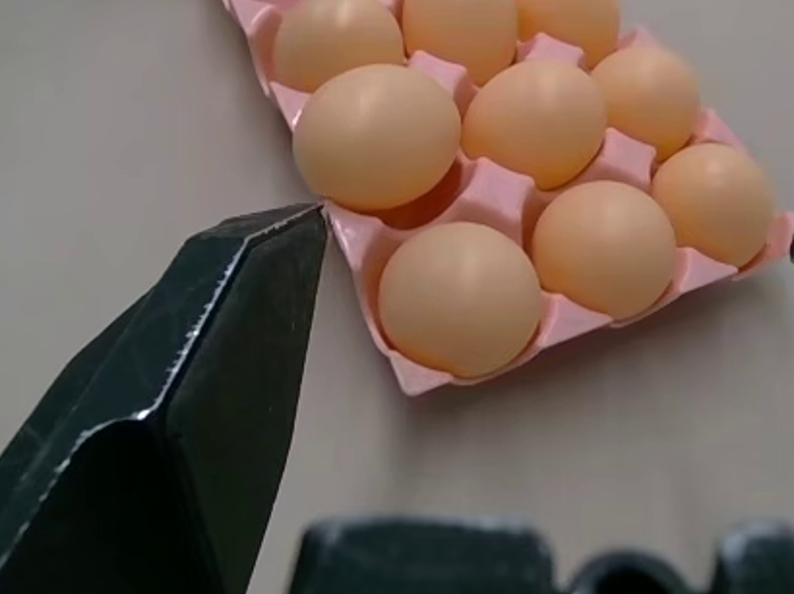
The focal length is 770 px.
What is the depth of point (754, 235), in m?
0.23
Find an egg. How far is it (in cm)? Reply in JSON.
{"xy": [603, 240], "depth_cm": 20.2}
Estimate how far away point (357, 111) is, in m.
0.20
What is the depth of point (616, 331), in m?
0.23
